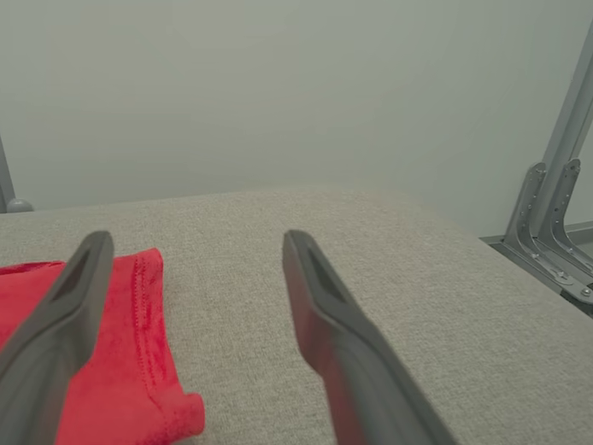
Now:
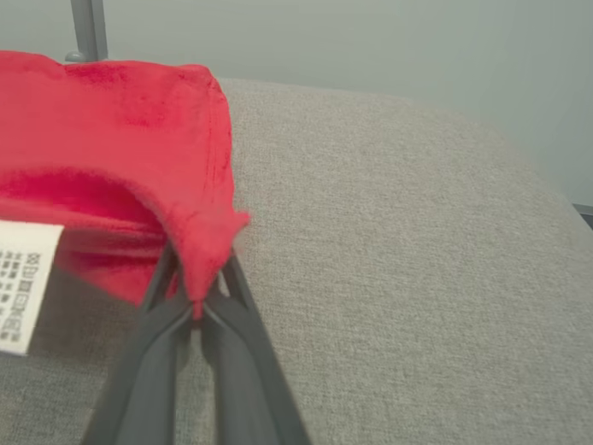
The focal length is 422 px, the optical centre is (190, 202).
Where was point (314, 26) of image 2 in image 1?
[213, 134]
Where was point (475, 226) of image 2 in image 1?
[438, 297]
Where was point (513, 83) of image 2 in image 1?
[391, 149]
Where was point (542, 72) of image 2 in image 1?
[410, 136]
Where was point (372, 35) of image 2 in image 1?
[265, 133]
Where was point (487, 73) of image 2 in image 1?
[367, 145]
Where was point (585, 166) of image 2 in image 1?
[468, 204]
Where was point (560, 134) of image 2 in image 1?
[440, 182]
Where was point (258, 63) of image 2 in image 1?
[169, 175]
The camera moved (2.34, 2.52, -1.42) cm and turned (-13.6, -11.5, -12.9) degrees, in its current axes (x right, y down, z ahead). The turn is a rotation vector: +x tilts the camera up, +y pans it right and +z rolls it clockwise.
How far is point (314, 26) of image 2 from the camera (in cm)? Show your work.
Same point in image 1: (213, 134)
Lens distortion: small
Without the rotation = (213, 134) rotated by (13.6, 11.5, 12.9) degrees = (333, 39)
Shift in x = 333 - 314 = 19 px
Pixels from centre = 333 - 190 = 143 px
Depth = (focal length × move right - pixels from centre × move ahead) / shift = (422 × 2.34 - 143 × (-1.42)) / 19 = (987.48 - (-203.06)) / 19 = 1190.54 / 19 = 62.7 cm
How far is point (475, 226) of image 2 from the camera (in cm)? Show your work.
Same point in image 1: (438, 297)
Lens distortion: small
Without the rotation = (438, 297) rotated by (13.6, 11.5, 12.9) degrees = (533, 270)
Shift in x = 533 - 475 = 58 px
Pixels from centre = 533 - 190 = 343 px
Depth = (focal length × move right - pixels from centre × move ahead) / shift = (422 × 2.34 - 343 × (-1.42)) / 58 = (987.48 - (-487.06)) / 58 = 1474.54 / 58 = 25.4 cm
